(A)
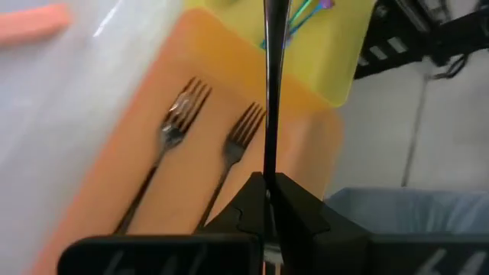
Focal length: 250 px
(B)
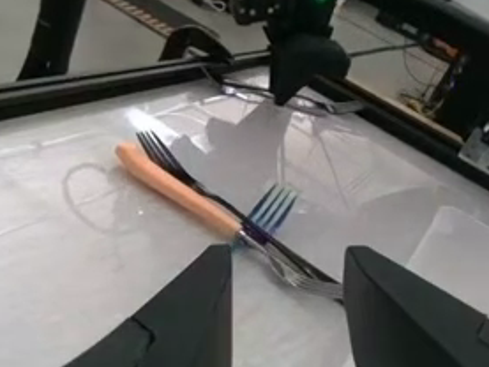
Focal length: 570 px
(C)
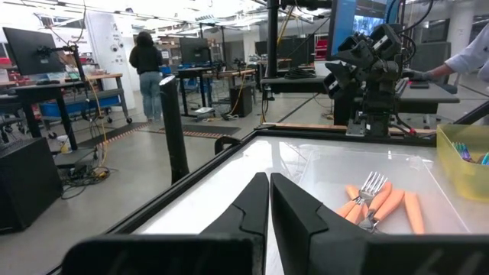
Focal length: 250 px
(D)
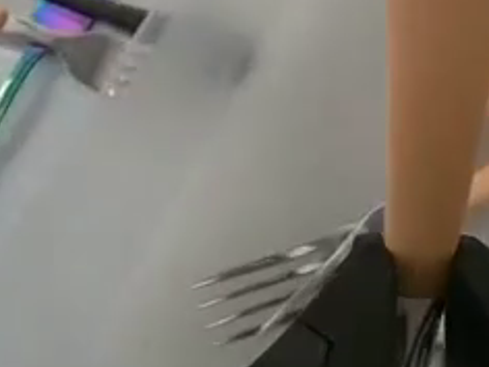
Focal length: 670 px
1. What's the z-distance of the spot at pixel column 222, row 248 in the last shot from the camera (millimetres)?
~246 millimeters
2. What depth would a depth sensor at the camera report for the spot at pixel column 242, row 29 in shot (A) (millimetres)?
~273 millimeters
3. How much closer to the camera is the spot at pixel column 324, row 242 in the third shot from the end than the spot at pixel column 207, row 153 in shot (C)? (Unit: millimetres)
2773 millimeters
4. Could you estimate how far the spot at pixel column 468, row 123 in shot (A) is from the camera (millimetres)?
~2240 millimeters
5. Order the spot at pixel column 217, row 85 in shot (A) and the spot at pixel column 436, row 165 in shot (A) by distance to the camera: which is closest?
the spot at pixel column 217, row 85 in shot (A)
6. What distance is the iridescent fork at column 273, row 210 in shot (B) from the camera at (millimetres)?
~436 millimeters
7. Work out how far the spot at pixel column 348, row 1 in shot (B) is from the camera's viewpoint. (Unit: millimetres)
~1188 millimeters
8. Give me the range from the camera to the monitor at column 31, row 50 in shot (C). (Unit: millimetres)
~2522 millimeters
